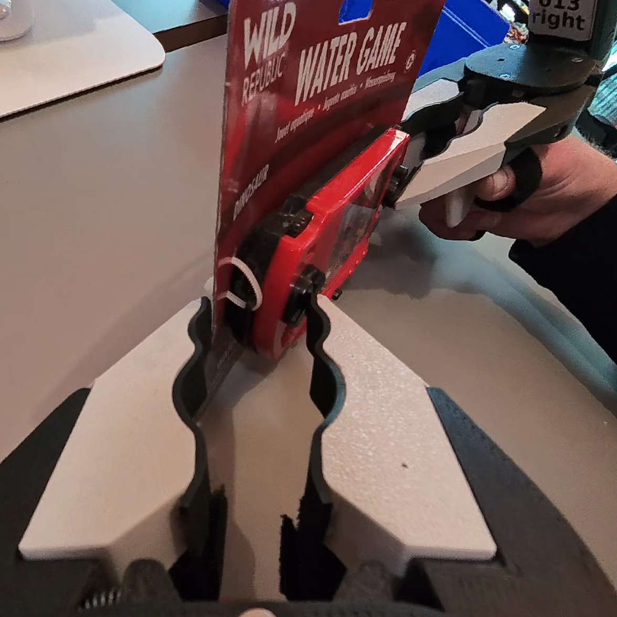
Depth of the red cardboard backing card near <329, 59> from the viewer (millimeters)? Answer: 141 mm
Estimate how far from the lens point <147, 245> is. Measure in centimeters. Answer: 21.0 cm
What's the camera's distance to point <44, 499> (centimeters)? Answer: 6.2 cm
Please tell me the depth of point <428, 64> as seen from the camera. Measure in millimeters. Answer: 400 mm
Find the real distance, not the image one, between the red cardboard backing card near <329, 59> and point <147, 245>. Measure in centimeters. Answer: 12.1 cm
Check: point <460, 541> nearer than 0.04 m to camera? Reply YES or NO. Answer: NO
